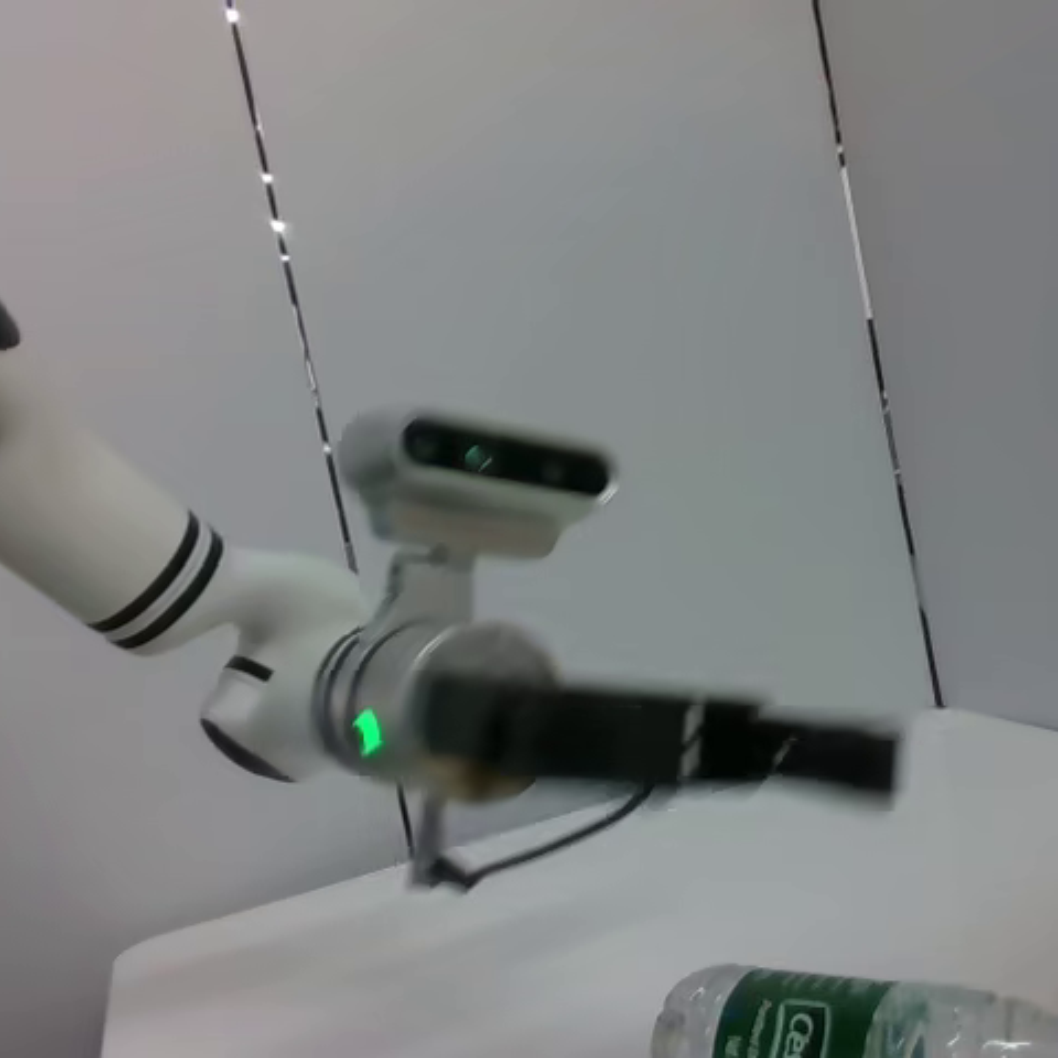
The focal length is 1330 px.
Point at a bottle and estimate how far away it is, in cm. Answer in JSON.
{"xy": [732, 1012], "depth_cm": 43.4}
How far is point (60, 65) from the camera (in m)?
0.809
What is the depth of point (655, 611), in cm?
94.4
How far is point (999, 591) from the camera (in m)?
0.918
